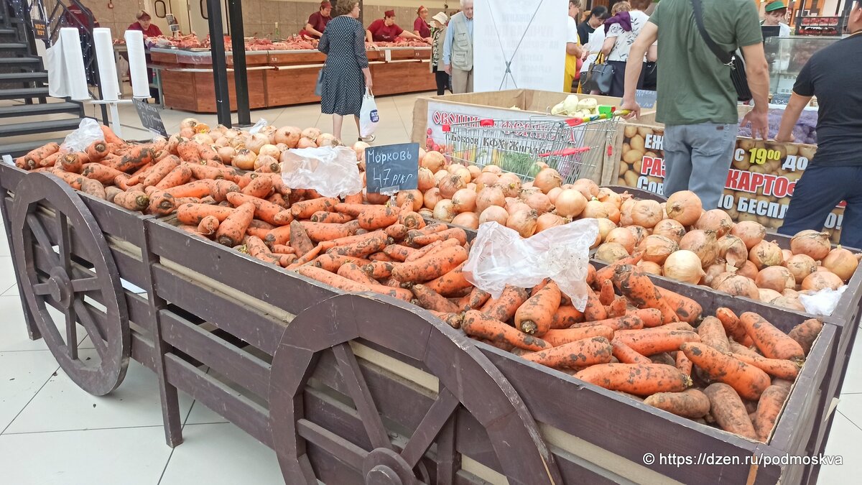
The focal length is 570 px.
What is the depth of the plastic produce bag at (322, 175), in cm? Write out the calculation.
Edges: (280, 171), (359, 171)
True span ≈ 32.2 cm
Span in pixels = 359 - 280 = 79 px
Depth = focal length × true span / span in pixels = 570 × 32.2 / 79 = 232.3 cm
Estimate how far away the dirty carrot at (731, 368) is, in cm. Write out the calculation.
Edges: (682, 344), (764, 391)
True span ≈ 20.4 cm
Span in pixels = √((764 - 682)² + (391 - 344)²) = 95 px
Depth = focal length × true span / span in pixels = 570 × 20.4 / 95 = 122.4 cm
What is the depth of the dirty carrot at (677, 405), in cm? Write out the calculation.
Edges: (647, 397), (709, 413)
True span ≈ 12.7 cm
Span in pixels = √((709 - 647)² + (413 - 397)²) = 64 px
Depth = focal length × true span / span in pixels = 570 × 12.7 / 64 = 113.1 cm
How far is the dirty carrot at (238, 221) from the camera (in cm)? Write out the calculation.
Edges: (247, 201), (226, 246)
True span ≈ 17.4 cm
Span in pixels = √((247 - 226)² + (246 - 201)²) = 50 px
Depth = focal length × true span / span in pixels = 570 × 17.4 / 50 = 198.4 cm
